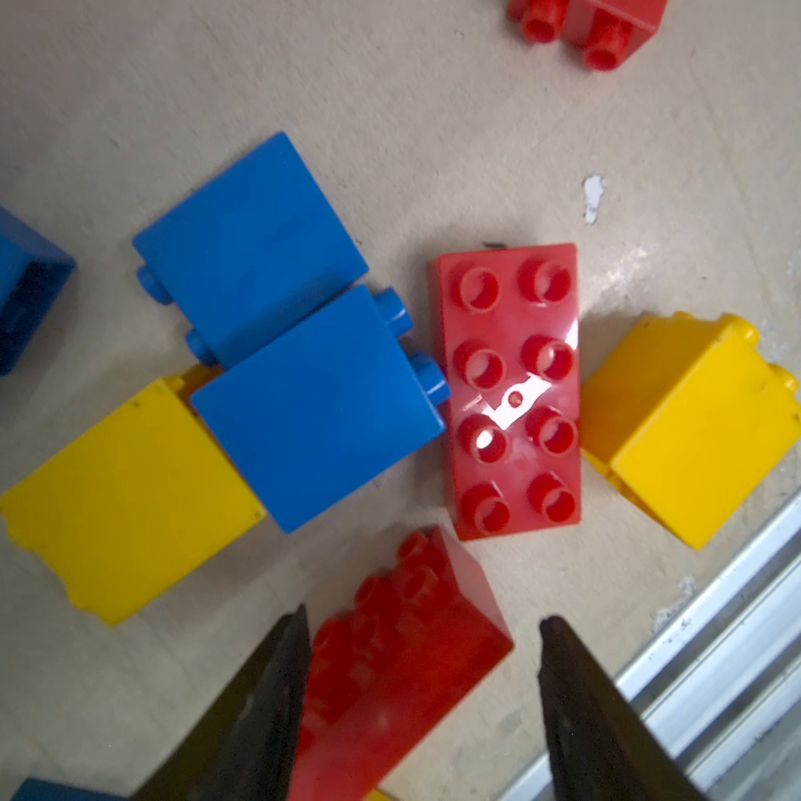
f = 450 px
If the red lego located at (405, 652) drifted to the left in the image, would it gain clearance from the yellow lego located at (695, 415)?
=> Yes
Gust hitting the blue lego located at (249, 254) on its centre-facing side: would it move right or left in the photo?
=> Left
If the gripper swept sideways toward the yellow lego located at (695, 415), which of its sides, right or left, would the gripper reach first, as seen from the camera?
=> Left
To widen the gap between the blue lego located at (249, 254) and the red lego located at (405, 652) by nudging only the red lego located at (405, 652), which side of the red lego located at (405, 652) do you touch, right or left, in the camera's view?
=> Left
